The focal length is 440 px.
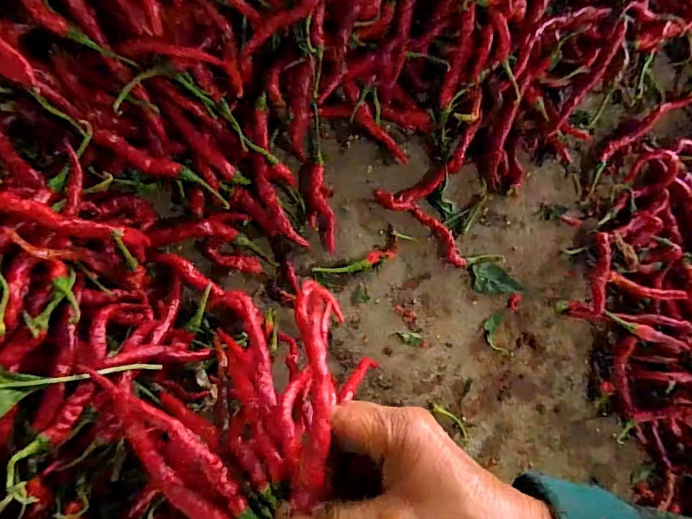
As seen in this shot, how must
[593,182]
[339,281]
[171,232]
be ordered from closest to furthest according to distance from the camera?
[171,232] → [339,281] → [593,182]

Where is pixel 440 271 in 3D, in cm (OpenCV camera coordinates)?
(9.3, 1.2, 42.8)

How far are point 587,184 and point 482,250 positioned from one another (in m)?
0.137

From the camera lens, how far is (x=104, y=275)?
0.350m

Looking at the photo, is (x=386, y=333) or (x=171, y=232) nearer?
(x=171, y=232)

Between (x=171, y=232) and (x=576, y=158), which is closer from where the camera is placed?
(x=171, y=232)

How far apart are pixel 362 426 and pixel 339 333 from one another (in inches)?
7.42

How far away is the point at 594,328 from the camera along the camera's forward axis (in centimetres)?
44.1

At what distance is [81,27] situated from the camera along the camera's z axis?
31.2cm

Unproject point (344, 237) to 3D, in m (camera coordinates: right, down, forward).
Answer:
(-0.001, -0.021, 0.412)

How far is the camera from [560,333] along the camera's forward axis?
0.440 metres

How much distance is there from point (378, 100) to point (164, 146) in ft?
0.620

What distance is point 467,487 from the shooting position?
0.204 metres

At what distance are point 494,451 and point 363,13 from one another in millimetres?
409

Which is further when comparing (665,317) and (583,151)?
(583,151)

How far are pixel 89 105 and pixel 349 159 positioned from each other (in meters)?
0.214

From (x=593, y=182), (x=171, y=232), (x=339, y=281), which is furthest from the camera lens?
(x=593, y=182)

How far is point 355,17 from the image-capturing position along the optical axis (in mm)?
340

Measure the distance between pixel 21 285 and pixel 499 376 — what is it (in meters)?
0.404

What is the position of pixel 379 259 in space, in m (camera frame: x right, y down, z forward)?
(0.033, 0.000, 0.411)

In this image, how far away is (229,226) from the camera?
38.6 cm

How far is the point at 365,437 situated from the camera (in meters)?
0.220

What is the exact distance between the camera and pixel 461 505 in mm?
199
